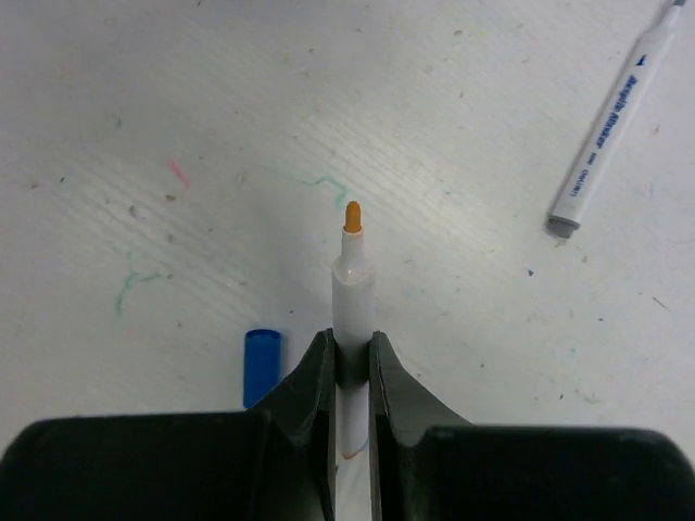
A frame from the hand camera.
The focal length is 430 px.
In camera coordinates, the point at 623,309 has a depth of 20 centimetres.
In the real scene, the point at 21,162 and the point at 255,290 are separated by 10 centimetres, point to point.
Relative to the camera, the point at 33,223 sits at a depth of 16 centimetres.
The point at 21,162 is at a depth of 16 centimetres.
